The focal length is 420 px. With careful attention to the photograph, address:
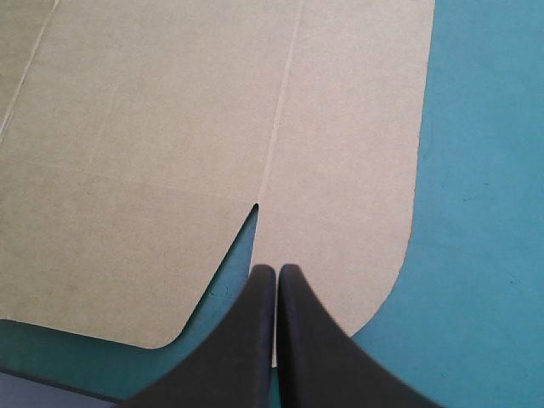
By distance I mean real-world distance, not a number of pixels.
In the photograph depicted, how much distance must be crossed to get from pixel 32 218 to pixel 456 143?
29.0 cm

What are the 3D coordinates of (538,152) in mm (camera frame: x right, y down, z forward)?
(182, -22, 289)

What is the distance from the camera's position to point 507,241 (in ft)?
0.893

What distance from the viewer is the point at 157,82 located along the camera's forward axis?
30.7 cm

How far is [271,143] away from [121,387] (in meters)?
0.178

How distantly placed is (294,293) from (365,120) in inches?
8.60

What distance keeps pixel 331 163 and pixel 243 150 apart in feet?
0.203

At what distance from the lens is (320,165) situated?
288mm

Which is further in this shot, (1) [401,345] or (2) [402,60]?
(2) [402,60]

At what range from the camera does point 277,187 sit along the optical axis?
0.930 ft

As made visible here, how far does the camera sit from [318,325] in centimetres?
8.7

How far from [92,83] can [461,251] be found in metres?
0.280

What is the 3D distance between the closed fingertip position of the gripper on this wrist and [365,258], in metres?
0.159

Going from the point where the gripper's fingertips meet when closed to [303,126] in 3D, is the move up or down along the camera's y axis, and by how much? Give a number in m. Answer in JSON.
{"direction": "up", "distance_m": 0.073}

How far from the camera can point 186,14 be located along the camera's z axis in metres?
0.323

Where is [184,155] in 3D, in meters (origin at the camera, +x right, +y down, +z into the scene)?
(-0.059, -0.020, 0.291)

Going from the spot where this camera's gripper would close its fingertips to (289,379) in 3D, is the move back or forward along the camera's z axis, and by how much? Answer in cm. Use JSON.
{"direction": "back", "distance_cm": 4.5}

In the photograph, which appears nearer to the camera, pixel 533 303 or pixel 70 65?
pixel 533 303

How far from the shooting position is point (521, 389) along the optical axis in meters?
0.247

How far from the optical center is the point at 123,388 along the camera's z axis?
0.250 meters

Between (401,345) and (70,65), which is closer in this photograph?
(401,345)

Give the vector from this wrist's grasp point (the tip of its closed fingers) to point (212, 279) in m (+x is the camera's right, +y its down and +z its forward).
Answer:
(-0.039, 0.028, 0.144)

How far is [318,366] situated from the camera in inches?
2.81

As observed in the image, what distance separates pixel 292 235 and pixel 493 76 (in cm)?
18.6

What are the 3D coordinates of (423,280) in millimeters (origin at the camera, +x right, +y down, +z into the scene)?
(96, 60, 266)
